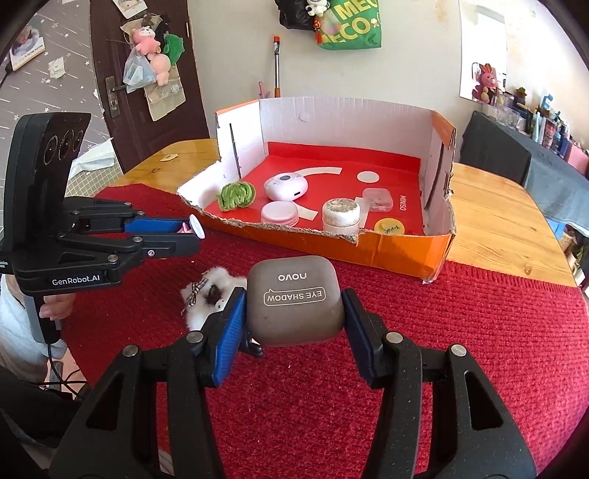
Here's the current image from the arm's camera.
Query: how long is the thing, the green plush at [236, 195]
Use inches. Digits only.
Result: 1.7
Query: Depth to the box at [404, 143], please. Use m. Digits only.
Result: 0.282
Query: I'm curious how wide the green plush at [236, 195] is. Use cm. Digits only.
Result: 2.8
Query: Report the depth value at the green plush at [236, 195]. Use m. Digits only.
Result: 0.245
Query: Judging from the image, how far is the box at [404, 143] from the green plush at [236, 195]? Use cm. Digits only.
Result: 24.3
